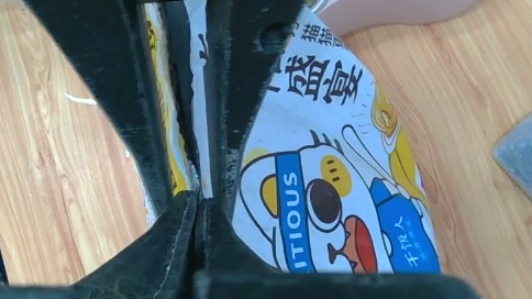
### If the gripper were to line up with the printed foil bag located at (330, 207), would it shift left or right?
right

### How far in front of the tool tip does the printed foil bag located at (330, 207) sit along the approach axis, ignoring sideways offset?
0.047 m

